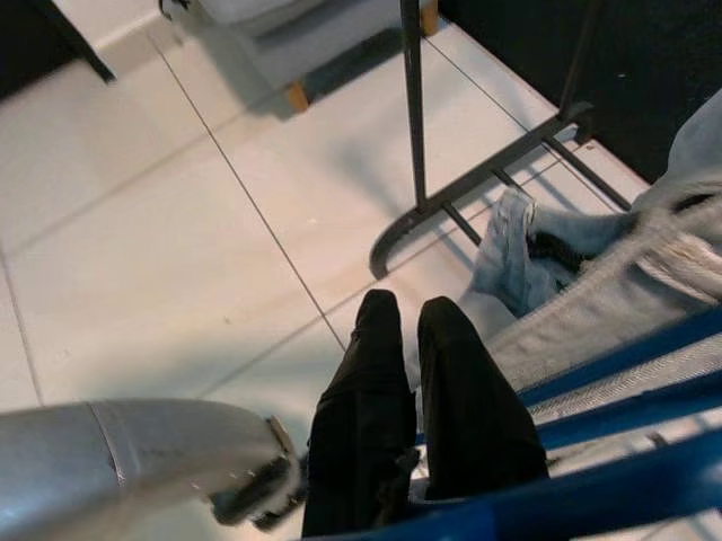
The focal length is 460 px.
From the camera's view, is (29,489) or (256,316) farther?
(256,316)

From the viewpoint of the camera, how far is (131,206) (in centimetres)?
101.9

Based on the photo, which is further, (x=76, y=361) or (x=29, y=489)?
(x=76, y=361)

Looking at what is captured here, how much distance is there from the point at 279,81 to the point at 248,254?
1.118 ft

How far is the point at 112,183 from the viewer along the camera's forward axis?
1.057 m

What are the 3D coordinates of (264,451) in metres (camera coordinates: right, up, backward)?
(-0.086, -0.166, -0.410)

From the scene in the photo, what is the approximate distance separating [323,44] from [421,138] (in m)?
0.401

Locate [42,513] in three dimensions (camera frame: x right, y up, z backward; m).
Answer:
(-0.161, -0.125, -0.232)

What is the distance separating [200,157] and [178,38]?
397 mm

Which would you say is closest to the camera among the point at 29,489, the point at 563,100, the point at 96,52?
the point at 29,489

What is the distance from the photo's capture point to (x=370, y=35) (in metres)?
0.906

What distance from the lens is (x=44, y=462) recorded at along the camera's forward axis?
23.6cm

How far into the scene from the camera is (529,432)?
8.1 centimetres

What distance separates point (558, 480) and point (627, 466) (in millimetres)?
11

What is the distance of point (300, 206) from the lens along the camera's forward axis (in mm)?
939

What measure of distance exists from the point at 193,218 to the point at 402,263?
46.3cm

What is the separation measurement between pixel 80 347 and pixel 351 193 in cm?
61.9

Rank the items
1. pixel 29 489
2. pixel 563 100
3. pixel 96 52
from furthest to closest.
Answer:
pixel 96 52, pixel 563 100, pixel 29 489

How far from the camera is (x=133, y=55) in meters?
1.175

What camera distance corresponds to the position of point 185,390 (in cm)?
83.2

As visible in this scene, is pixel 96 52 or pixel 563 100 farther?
pixel 96 52

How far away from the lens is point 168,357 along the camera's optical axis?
2.826 feet

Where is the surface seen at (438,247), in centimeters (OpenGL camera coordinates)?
(14.3, 3.6, -84.5)
